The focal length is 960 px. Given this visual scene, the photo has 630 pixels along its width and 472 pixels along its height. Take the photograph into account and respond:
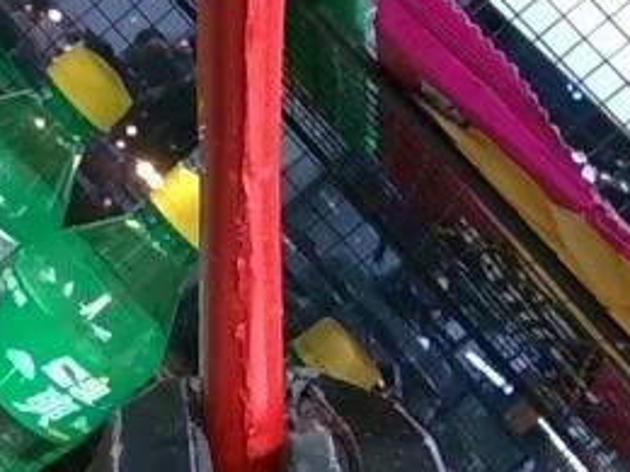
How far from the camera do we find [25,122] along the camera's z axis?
1.110 ft

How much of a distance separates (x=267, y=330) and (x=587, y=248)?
5.29 inches

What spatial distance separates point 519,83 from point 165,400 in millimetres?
130

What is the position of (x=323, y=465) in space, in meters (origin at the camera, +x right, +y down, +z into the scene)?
(0.001, 0.019, 0.079)

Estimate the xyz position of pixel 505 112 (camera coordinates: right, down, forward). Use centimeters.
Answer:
(3.6, -2.4, 20.0)

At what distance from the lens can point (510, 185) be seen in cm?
21.3

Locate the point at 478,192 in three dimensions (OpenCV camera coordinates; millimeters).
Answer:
(36, -9, 224)

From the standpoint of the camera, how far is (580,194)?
0.643ft

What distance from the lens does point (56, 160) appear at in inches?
13.49

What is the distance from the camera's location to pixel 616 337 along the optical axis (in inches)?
8.68

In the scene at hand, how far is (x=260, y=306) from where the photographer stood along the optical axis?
0.279ft

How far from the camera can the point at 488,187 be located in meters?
0.221

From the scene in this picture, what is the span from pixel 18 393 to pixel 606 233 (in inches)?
7.21

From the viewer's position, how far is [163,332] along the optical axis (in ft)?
1.037

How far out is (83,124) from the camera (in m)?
0.343
